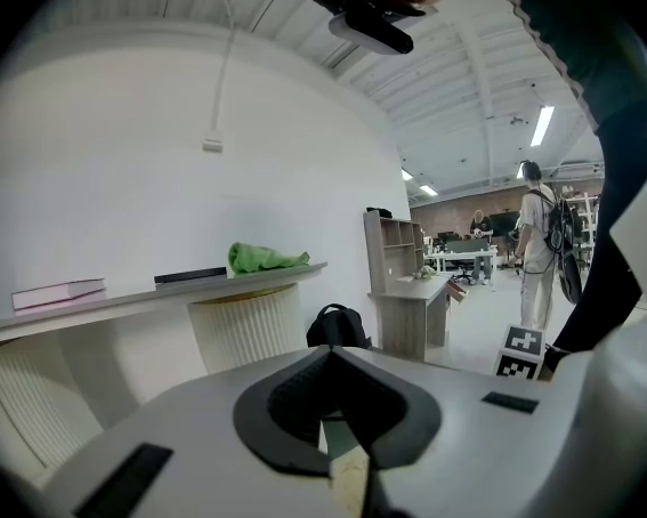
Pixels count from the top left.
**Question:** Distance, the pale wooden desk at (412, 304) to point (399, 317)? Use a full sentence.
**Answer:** The pale wooden desk at (412, 304) and point (399, 317) sit about 14.8 centimeters from each other.

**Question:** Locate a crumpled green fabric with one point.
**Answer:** (264, 257)

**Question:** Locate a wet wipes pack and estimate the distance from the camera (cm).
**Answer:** I can't spot any wet wipes pack.

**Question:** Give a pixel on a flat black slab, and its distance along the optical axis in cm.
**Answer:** (191, 275), 29.4 centimeters

